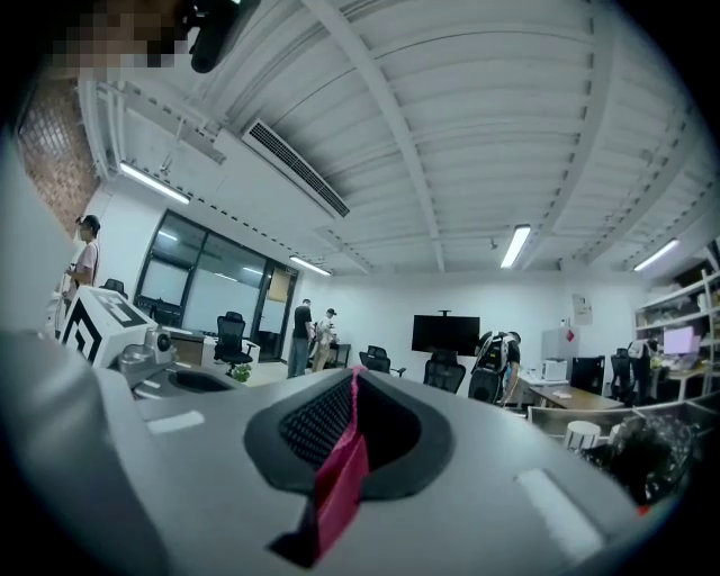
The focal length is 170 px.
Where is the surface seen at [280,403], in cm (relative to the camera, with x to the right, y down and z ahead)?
(-3.6, 6.2, 6.0)

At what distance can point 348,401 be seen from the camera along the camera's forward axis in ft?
0.31

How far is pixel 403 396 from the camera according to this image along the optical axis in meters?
0.07

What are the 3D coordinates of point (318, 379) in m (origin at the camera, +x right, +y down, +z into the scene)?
(-0.025, 0.070, 0.090)

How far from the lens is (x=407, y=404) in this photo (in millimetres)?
66

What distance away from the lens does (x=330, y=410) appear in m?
0.08

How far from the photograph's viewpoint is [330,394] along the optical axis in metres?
0.08

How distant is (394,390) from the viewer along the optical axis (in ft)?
0.27

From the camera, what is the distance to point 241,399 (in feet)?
0.18

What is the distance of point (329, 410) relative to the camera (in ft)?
0.25

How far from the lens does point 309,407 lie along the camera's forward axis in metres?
0.06
